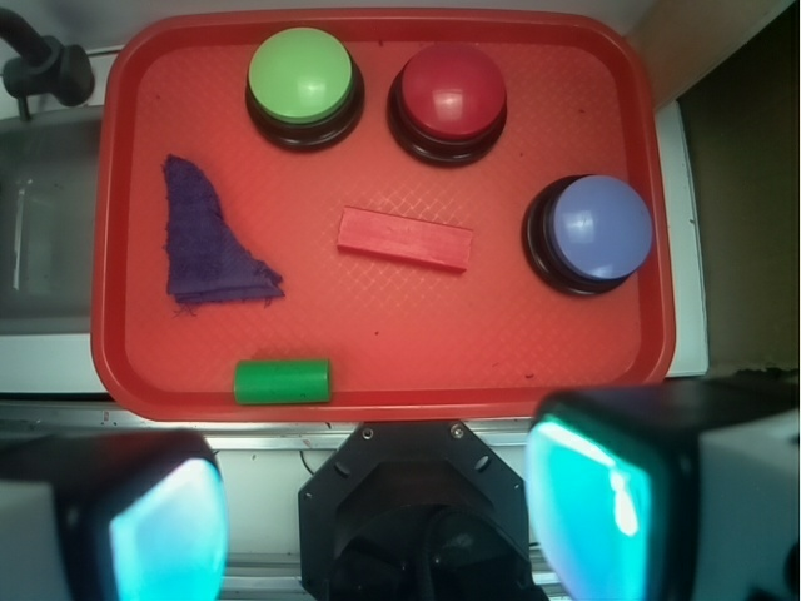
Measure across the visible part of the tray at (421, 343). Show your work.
Physical span: about 40.8 cm
Opposite edges: (98, 215), (663, 215)
Span in the image = 663 - 98 = 565 px
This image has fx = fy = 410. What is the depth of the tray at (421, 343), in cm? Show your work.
Depth = focal length * physical span / span in the image = 410 * 40.8 / 565 = 29.6 cm
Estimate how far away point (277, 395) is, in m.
0.262
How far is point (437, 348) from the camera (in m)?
0.294
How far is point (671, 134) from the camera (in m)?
0.318
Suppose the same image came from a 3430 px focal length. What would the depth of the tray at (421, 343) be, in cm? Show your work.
Depth = focal length * physical span / span in the image = 3430 * 40.8 / 565 = 247.7 cm
